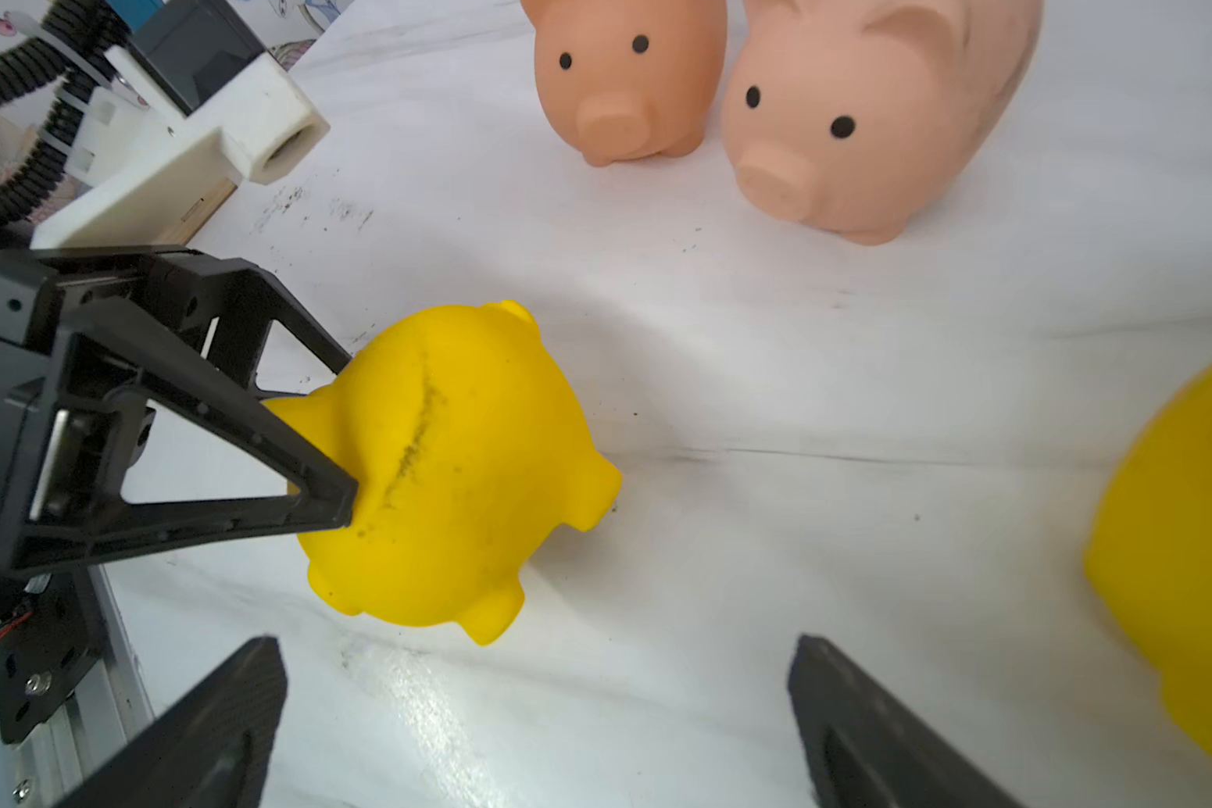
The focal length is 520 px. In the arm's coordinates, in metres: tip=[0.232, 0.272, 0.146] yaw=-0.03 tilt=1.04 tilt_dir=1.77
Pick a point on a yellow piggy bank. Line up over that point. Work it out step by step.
Yellow piggy bank: at (448, 418)
Where the gripper would land: (656, 693)
Error right in the image ≈ -0.038 m
Error up in the image ≈ 0.067 m
Image right, in the arm's axes = (cos(yaw), sin(yaw)) = (cos(-0.03), sin(-0.03)) = (1.000, -0.030)
Image up, in the arm's axes = (-sin(yaw), cos(yaw)) = (0.030, 1.000)
Move = error right × image right + error up × image up = -0.038 × (1.000, -0.030) + 0.067 × (0.030, 1.000) = (-0.036, 0.068) m
New position = tip + move = (0.232, 0.272) + (-0.036, 0.068) = (0.196, 0.340) m
Distance to move = √((-0.036)² + 0.068²) = 0.077 m
Lined up to begin with (within 0.02 m)? 0.077 ≥ 0.02, so no
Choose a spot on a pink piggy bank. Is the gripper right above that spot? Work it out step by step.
Pink piggy bank: at (885, 56)
Where the gripper would land: (656, 693)
Error right in the image ≈ 0.111 m
Error up in the image ≈ 0.168 m
Image right, in the arm's axes = (cos(yaw), sin(yaw)) = (cos(-0.03), sin(-0.03)) = (1.000, -0.030)
Image up, in the arm's axes = (-sin(yaw), cos(yaw)) = (0.030, 1.000)
Move = error right × image right + error up × image up = 0.111 × (1.000, -0.030) + 0.168 × (0.030, 1.000) = (0.116, 0.165) m
New position = tip + move = (0.232, 0.272) + (0.116, 0.165) = (0.348, 0.437) m
Distance to move = √(0.116² + 0.165²) = 0.202 m
Lined up (within 0.02 m)? 0.202 ≥ 0.02, so no
